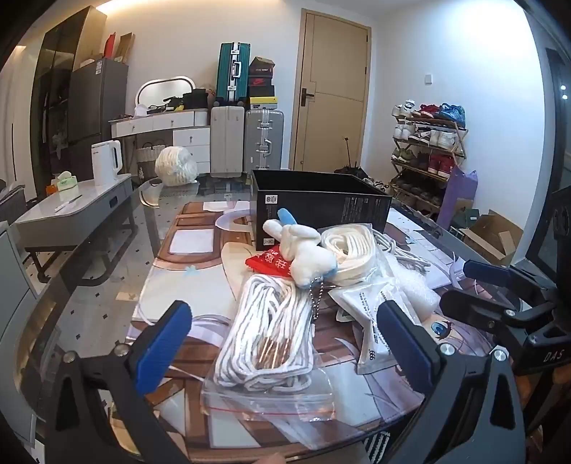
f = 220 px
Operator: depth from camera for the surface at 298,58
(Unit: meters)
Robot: 1.92 m
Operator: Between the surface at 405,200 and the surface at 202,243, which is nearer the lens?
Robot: the surface at 202,243
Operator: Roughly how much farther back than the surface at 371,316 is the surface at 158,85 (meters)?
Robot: 1.50 m
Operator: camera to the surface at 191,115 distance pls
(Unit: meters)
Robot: 1.62 m
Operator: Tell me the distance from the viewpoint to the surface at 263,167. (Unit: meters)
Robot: 1.96 m
